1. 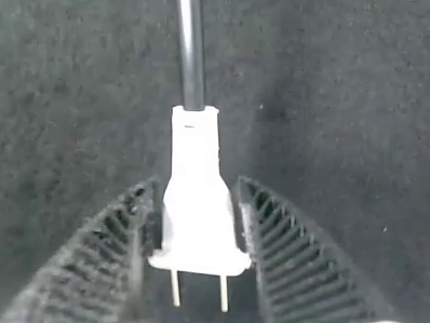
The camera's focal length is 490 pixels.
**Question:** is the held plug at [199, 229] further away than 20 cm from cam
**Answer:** no

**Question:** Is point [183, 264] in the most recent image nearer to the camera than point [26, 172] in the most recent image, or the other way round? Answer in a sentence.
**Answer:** Point [183, 264] in the most recent image is the nearer one.

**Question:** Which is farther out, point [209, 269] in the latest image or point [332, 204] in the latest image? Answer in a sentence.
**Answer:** Point [332, 204] in the latest image is deeper.

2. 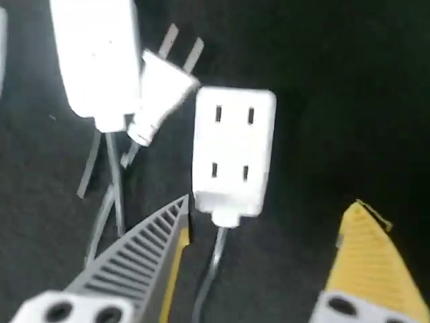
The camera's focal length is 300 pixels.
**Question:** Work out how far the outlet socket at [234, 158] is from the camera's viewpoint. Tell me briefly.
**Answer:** Maybe 12.7 cm.

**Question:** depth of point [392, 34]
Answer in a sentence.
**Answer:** It's roughly 11.7 cm from the lens.

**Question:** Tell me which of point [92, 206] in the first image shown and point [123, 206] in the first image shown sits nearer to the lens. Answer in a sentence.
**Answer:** Pretty sure it's point [123, 206] in the first image shown.

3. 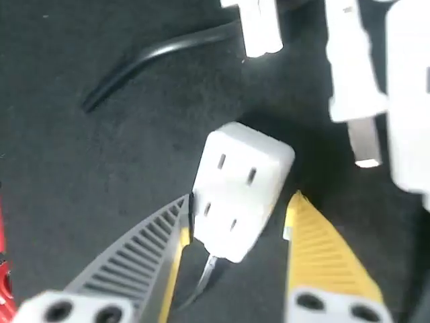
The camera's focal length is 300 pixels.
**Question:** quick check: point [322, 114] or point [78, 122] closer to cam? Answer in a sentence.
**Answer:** The closer one is point [322, 114].

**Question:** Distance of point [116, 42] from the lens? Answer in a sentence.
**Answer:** It's 13.7 cm away.

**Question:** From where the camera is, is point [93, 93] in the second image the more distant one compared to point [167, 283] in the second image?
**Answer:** yes

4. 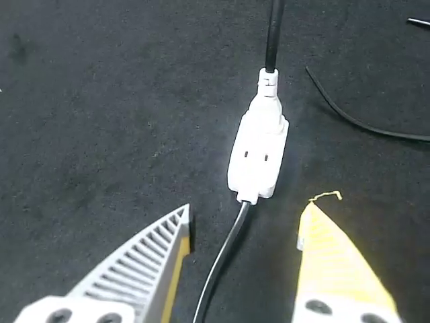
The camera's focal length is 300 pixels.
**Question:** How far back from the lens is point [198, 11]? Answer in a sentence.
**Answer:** The depth is 27.3 cm.

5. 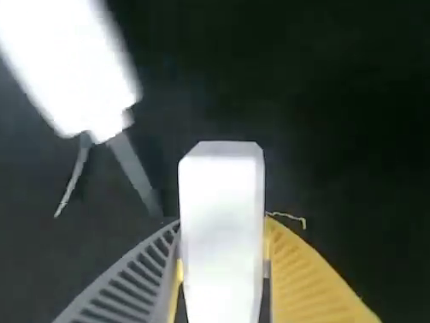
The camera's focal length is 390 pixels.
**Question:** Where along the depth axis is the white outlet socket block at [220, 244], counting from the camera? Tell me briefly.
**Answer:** Looks like 11.1 cm.

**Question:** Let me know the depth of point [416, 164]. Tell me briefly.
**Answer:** Roughly 16.7 cm from the viewpoint.

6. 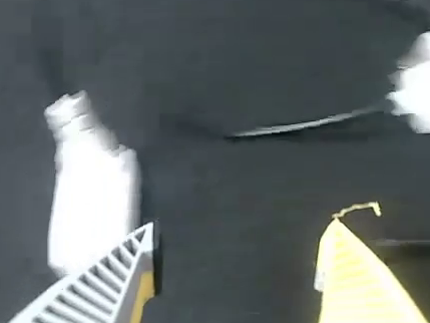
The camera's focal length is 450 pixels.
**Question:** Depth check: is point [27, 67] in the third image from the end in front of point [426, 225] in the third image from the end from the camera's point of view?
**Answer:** no

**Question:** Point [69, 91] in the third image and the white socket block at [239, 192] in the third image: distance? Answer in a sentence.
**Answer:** I get 10.8 cm.

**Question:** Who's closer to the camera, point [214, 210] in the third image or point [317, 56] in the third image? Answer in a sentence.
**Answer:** Point [317, 56] in the third image is nearer the lens.

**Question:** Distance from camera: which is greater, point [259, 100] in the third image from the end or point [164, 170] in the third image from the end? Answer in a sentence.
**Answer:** I think point [164, 170] in the third image from the end.

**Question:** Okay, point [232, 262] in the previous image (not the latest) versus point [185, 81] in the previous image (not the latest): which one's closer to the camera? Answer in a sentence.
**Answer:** Point [232, 262] in the previous image (not the latest) sits closer.

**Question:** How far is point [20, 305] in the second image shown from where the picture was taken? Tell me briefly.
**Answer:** Looks like 18.2 cm.

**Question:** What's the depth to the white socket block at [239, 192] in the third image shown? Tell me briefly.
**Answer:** 11.3 cm.

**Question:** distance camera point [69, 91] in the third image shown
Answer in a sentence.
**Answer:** I'd say 16.1 cm.

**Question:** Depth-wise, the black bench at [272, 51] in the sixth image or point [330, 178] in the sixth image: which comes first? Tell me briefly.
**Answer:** Looks like point [330, 178] in the sixth image.

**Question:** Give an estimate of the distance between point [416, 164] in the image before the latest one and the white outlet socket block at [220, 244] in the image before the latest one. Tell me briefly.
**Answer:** roughly 10.5 cm

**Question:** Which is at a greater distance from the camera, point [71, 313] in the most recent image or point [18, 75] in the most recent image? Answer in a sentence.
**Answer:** Point [18, 75] in the most recent image sits farther back.

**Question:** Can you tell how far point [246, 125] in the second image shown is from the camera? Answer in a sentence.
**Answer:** Its depth is about 12.4 cm.

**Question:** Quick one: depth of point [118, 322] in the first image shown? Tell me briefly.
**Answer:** Roughly 8.5 cm from the viewpoint.

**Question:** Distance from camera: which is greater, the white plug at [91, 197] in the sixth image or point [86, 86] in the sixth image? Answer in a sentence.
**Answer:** Point [86, 86] in the sixth image is deeper.

